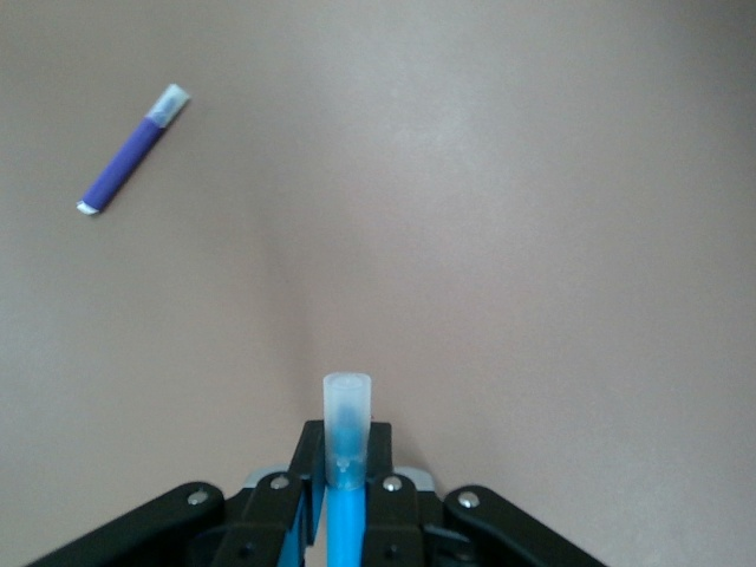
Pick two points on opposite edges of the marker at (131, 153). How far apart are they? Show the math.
Actual span ≈ 13.3 cm
Edge pixels: (85, 213), (181, 89)
Span in the image = √((181 - 85)² + (213 - 89)²) = 157 px
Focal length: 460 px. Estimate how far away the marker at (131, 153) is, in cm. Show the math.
Depth = focal length · actual span / span in the image = 460 · 13.3 / 157 = 39.0 cm
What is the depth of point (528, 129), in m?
0.34
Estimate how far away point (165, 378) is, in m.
0.37
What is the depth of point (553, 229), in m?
0.33
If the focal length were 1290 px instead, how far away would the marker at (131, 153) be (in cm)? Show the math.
Depth = focal length · actual span / span in the image = 1290 · 13.3 / 157 = 109.3 cm
